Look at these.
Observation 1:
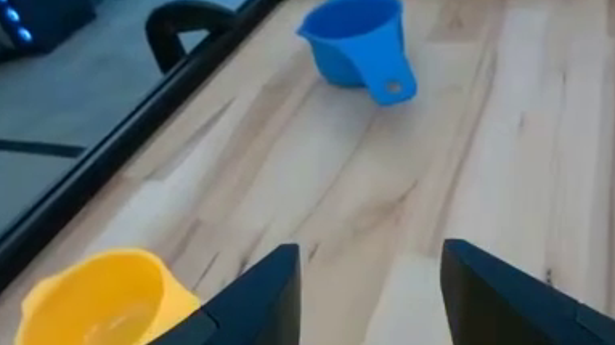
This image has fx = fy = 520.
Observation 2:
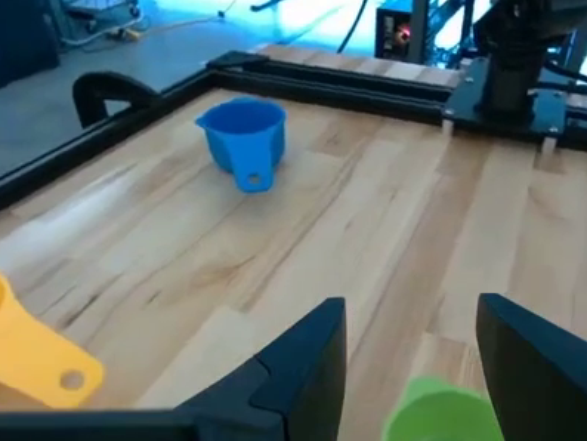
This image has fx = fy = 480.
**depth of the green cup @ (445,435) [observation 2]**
approx. 224 millimetres

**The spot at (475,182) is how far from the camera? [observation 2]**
approx. 430 millimetres

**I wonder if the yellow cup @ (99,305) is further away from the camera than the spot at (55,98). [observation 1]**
no

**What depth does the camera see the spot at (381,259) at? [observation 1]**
approx. 272 millimetres

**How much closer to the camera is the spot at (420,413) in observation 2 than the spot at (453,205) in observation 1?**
65 millimetres

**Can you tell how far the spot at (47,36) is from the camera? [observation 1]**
approx. 3246 millimetres

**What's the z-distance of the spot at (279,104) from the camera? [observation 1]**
approx. 412 millimetres

